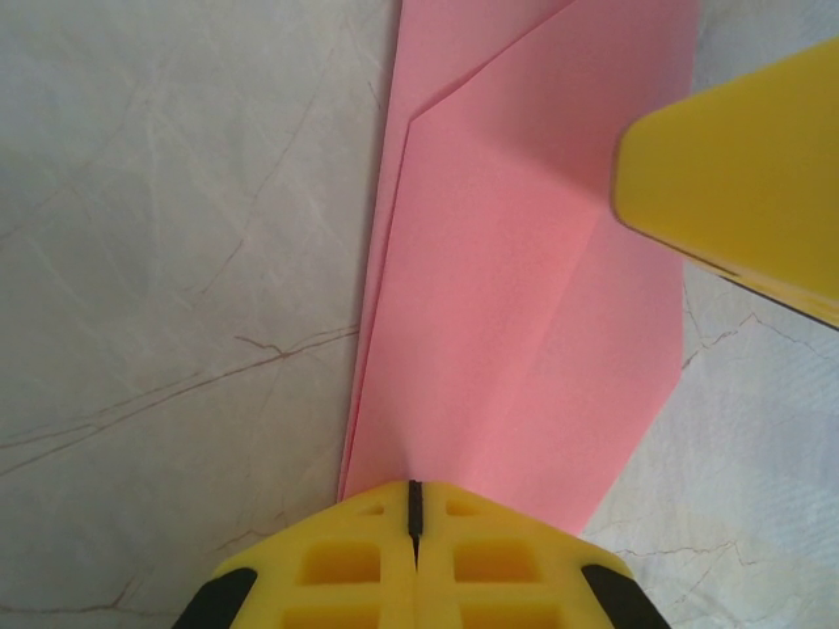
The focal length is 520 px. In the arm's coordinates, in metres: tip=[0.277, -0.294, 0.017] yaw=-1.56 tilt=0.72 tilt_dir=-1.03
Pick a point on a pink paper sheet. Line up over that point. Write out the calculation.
Pink paper sheet: at (519, 346)
Spot straight below the gripper: (406, 504)
Offset right in the image ≈ 0.027 m
Offset up in the image ≈ 0.027 m
Image right, in the arm's axes = (cos(yaw), sin(yaw)) = (cos(-1.56), sin(-1.56)) = (0.011, -1.000)
Image up, in the arm's axes = (-sin(yaw), cos(yaw)) = (1.000, 0.011)
Move = offset right * image right + offset up * image up = 0.027 * (0.011, -1.000) + 0.027 * (1.000, 0.011) = (0.027, -0.027) m
Target = tip + move = (0.277, -0.294) + (0.027, -0.027) = (0.304, -0.321) m
Distance to move = sqrt(0.027^2 + (-0.027)^2) = 0.038 m
Lined up before moving (within 0.02 m)? 0.038 >= 0.02, so no
